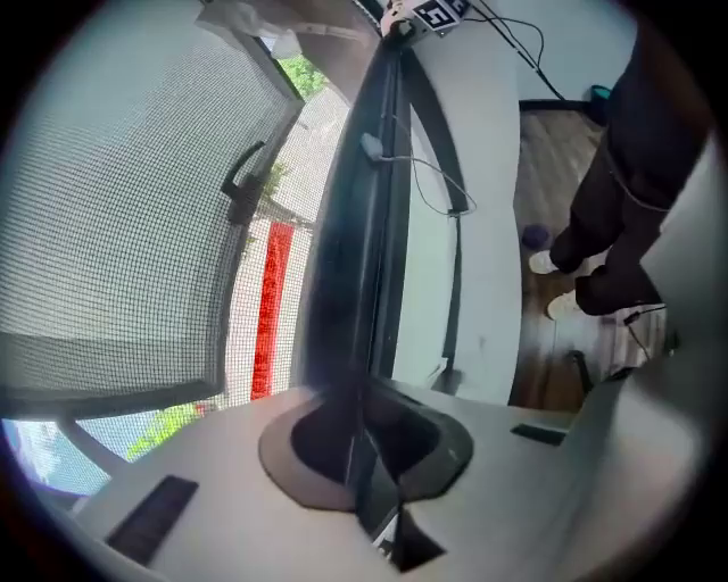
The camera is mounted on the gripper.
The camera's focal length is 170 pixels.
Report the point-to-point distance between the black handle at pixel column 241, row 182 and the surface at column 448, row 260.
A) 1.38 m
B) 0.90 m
B)
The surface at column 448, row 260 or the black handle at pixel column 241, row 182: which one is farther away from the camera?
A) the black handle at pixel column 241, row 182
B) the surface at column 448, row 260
B)
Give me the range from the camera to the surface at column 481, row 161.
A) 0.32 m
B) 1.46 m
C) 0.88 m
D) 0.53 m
D)
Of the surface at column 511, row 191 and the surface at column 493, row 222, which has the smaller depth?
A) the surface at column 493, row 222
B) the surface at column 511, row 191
B)
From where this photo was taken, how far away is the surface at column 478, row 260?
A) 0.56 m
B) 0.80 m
B)
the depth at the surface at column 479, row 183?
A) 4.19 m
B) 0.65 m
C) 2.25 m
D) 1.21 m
B)
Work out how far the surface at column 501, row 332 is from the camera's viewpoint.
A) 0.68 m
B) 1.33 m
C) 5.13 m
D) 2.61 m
A)
